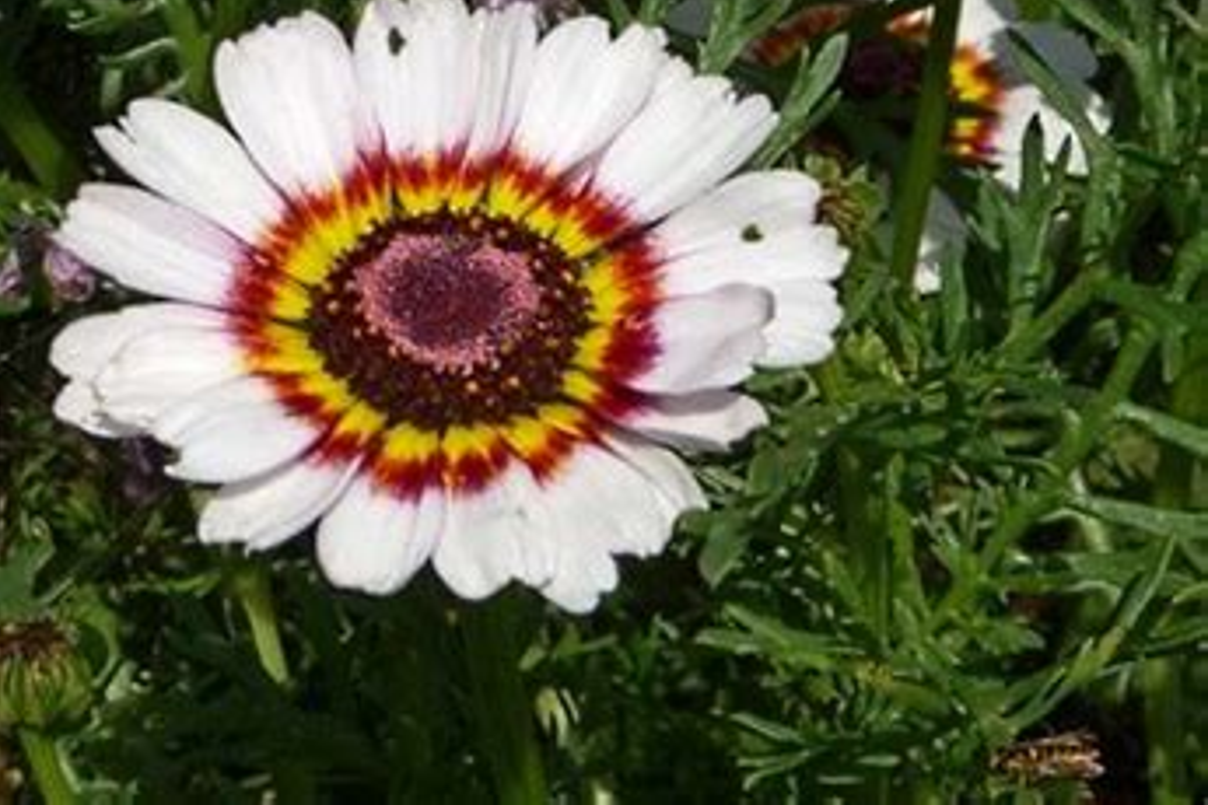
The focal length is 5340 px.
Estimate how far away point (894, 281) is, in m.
0.50
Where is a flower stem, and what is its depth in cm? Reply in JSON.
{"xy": [933, 78], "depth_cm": 50.1}
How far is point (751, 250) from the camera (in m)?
0.43
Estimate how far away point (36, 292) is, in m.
0.51
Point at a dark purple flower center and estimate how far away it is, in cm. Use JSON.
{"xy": [449, 320], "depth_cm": 43.4}
